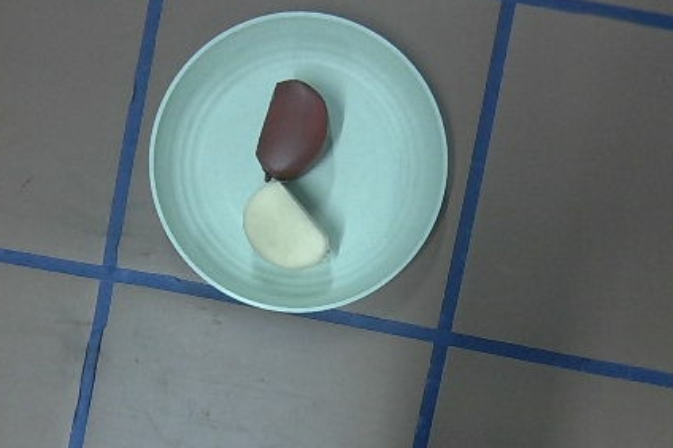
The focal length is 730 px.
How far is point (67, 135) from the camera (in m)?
0.526
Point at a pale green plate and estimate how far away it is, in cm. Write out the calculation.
Location: (373, 188)
Endpoints: (149, 162), (446, 162)
Size in pixels = 446 − 149 = 297 px
True size ≈ 20.0 cm
Depth = focal length × true size ÷ size in pixels = 730 × 20.0 ÷ 297 = 49.2 cm
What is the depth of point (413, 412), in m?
0.519
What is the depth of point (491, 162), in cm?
51.0
